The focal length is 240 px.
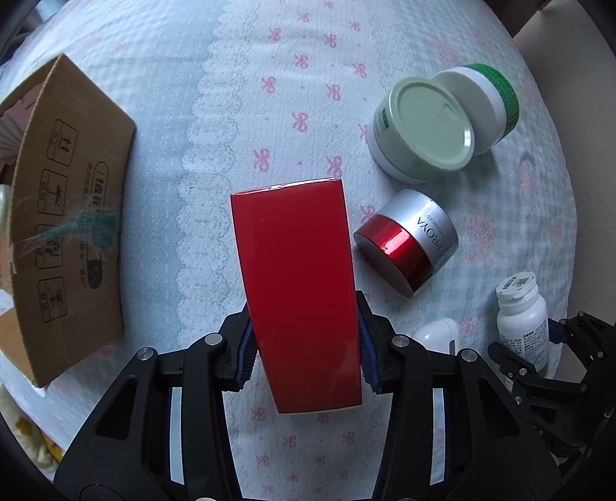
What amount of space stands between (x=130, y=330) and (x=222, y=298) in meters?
0.085

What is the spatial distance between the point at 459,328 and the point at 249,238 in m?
0.183

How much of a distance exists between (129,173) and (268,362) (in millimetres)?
161

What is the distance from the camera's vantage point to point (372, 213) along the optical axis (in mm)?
155

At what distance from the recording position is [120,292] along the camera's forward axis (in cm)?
13.3

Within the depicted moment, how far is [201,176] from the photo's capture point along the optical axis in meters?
0.143

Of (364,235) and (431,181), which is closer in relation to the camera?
(364,235)

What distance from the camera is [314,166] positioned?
15.1 cm

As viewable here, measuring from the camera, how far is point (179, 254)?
140 mm

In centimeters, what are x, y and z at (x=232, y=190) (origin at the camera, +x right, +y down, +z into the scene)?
(-4.8, -2.8, 14.5)

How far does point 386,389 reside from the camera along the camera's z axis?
6.2cm

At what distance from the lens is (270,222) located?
8.1cm

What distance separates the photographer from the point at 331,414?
0.469ft

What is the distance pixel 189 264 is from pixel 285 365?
95mm

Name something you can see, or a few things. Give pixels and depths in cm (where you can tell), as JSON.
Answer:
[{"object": "brown cardboard box", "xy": [65, 227]}, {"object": "green-and-white jar", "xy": [485, 103], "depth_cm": 10.4}, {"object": "glossy red box", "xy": [296, 285], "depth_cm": 8.3}, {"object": "red-and-silver jar", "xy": [407, 242], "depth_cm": 11.4}, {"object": "pale green tin", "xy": [423, 127], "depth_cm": 12.0}]

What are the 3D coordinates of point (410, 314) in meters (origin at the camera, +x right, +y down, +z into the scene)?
(0.075, 0.058, 0.155)

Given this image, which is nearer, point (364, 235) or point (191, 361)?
point (191, 361)

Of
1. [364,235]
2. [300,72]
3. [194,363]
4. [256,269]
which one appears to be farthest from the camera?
[300,72]
